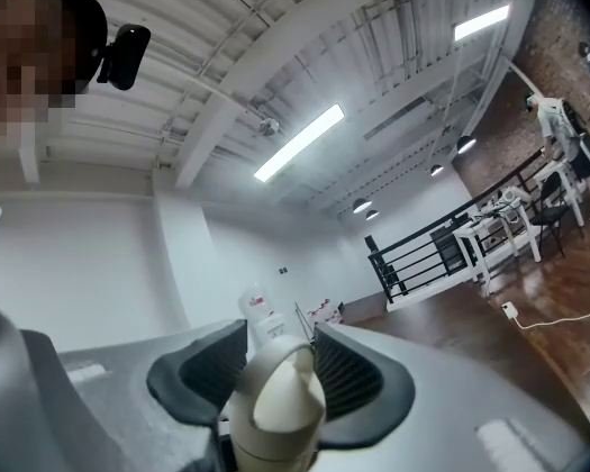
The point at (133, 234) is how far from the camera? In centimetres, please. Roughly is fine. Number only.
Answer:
124
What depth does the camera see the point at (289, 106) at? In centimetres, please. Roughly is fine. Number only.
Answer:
172
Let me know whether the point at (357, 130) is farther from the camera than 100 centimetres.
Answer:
yes
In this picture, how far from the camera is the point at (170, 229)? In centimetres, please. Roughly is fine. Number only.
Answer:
138
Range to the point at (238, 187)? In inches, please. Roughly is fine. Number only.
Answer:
107
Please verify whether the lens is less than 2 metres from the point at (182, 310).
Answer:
yes
